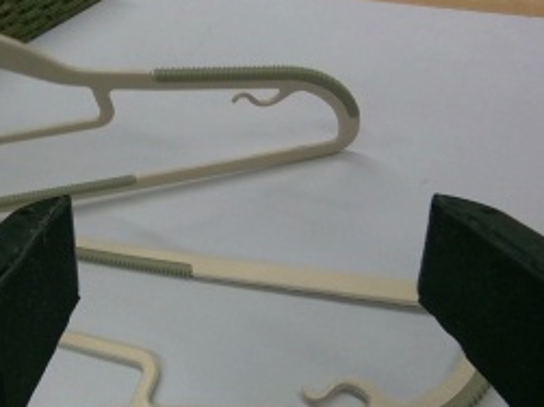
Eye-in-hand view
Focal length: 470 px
Operator: Where along the depth axis is the point at (386, 152), counting from the camera in mm? Digits only.
Robot: 290
Operator: What's the depth of the point at (261, 234) in this frame in mm? Digits only.
Robot: 250
Operator: Need to know the nearer one: the point at (493, 332) or the point at (72, 111).
Robot: point at (493, 332)
